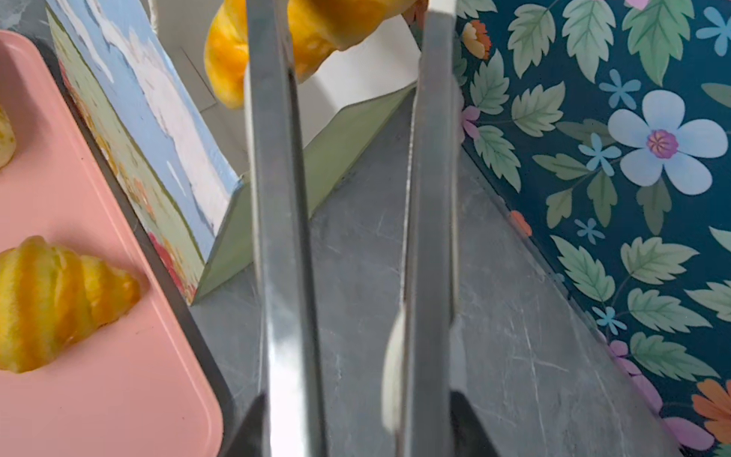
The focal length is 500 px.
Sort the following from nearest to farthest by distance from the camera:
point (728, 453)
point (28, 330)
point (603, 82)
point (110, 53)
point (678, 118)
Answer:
point (110, 53) < point (28, 330) < point (678, 118) < point (603, 82) < point (728, 453)

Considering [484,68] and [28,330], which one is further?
[484,68]

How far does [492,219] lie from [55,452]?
1.386 feet

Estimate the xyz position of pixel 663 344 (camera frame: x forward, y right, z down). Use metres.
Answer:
(0.536, 0.293, 0.102)

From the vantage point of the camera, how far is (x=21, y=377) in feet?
1.22

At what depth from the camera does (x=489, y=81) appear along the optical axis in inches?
20.17

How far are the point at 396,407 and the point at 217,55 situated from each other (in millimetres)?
111

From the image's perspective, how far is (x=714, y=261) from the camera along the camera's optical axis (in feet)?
1.47

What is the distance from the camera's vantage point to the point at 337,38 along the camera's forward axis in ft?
0.52

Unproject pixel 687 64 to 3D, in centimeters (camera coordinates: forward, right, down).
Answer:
(37.4, 24.3, -11.8)

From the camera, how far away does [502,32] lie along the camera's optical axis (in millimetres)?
471

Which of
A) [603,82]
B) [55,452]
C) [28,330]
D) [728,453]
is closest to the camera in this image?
[28,330]

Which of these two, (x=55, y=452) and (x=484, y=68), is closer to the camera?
(x=55, y=452)

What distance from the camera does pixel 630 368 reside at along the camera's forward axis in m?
0.58

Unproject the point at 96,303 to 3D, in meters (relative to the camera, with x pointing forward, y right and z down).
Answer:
(0.370, -0.191, 0.047)

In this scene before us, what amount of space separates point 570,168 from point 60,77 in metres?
0.48

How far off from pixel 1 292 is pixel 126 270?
8.7 cm

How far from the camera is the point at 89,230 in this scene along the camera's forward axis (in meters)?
0.41

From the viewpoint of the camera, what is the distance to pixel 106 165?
1.398ft

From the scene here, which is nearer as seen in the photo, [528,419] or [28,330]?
[28,330]

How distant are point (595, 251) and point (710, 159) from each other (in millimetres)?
154

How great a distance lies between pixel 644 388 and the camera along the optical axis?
1.920 ft

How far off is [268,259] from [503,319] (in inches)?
19.04
